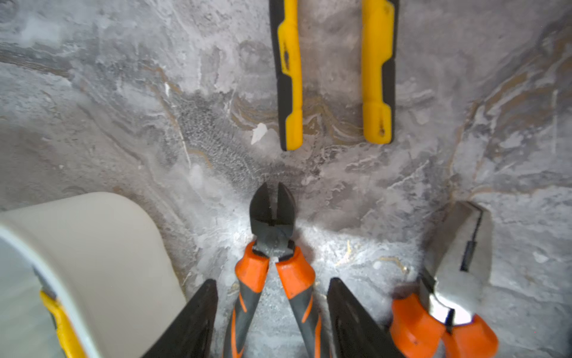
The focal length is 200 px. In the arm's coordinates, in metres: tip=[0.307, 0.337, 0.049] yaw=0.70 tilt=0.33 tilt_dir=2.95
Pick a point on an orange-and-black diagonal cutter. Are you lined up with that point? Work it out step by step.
Orange-and-black diagonal cutter: pixel (273, 244)
Where the gripper would land: (283, 267)
Gap right in the image ≈ -0.007 m
Gap up in the image ≈ 0.011 m
Image right, in the arm's axes = (cos(yaw), sin(yaw)) = (cos(0.70), sin(0.70)) = (0.765, 0.644)
Image up, in the arm's axes = (-sin(yaw), cos(yaw)) = (-0.644, 0.765)
Move = gap right × image right + gap up × image up = -0.007 × (0.765, 0.644) + 0.011 × (-0.644, 0.765) = (-0.012, 0.004) m
New position = tip + move = (0.307, 0.337) + (-0.012, 0.004) = (0.295, 0.341) m
Distance to move = √((-0.012)² + 0.004²) = 0.013 m
Lined up (within 0.02 m)? 0.013 < 0.02, so yes
